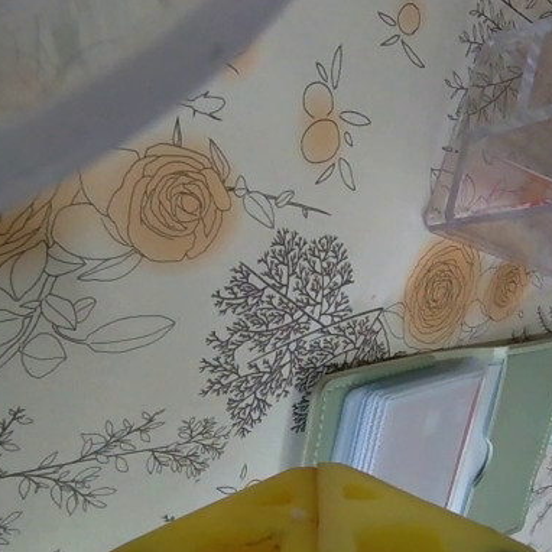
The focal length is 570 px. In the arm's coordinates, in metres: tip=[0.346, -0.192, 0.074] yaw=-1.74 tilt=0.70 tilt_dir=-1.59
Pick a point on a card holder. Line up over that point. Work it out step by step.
Card holder: pixel (531, 418)
Going straight down, the gripper lands at: (163, 370)
Gap right in the image: about 0.166 m
Gap up in the image: about -0.081 m
Image right, in the arm's axes = (cos(yaw), sin(yaw)) = (cos(-1.74), sin(-1.74)) = (-0.168, -0.986)
Image up, in the arm's axes = (-sin(yaw), cos(yaw)) = (0.986, -0.168)
Move = gap right * image right + gap up * image up = 0.166 * (-0.168, -0.986) + (-0.081) * (0.986, -0.168) = (-0.108, -0.150) m
Goal = tip + move = (0.346, -0.192) + (-0.108, -0.150) = (0.238, -0.342) m
Distance to move = sqrt((-0.108)^2 + (-0.150)^2) = 0.185 m
Already lined up (within 0.02 m)? 0.185 >= 0.02, so no
